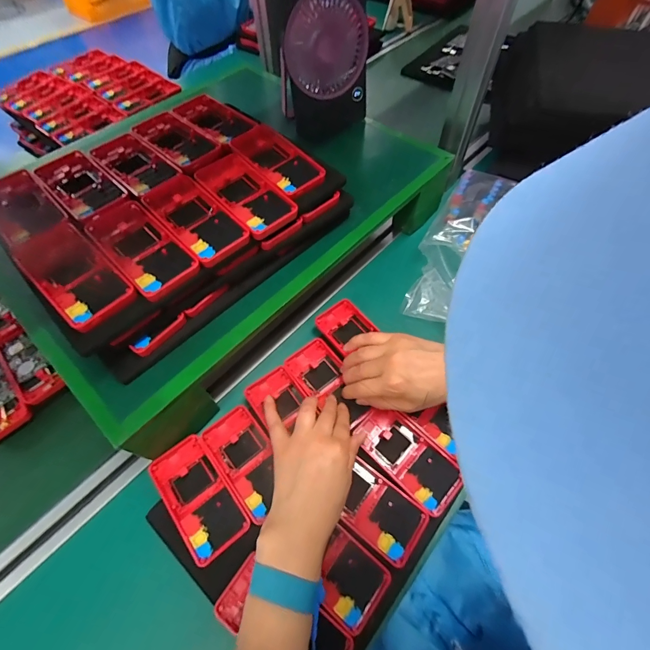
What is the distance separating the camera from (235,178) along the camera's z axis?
0.423 meters

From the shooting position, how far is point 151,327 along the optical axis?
369mm

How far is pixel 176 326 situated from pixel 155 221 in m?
0.118

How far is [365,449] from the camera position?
40.7 cm

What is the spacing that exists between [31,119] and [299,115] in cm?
54.7

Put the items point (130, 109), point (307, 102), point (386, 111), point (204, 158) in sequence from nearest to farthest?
1. point (204, 158)
2. point (307, 102)
3. point (130, 109)
4. point (386, 111)

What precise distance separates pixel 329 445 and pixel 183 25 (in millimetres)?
1334

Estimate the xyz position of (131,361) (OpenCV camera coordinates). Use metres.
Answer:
(-0.197, 0.037, 0.357)

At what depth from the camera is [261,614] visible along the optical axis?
0.284m

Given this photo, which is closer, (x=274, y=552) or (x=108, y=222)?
(x=274, y=552)

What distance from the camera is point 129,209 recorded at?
38.8 cm

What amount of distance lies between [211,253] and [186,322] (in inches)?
3.23

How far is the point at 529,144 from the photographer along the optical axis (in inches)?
23.50

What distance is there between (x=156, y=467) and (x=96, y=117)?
2.170 ft

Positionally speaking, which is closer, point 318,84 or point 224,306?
point 224,306

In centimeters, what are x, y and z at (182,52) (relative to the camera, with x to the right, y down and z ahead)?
(-47.7, -91.2, 117.0)

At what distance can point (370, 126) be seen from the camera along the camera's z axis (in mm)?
596

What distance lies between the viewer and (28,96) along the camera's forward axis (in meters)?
0.730

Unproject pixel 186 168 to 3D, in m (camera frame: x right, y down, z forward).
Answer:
(-0.168, -0.190, 0.424)

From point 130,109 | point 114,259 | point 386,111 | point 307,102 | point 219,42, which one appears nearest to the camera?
point 114,259

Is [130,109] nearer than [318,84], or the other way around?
[318,84]

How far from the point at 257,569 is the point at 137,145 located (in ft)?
1.660

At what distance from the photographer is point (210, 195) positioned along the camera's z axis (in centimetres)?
39.6
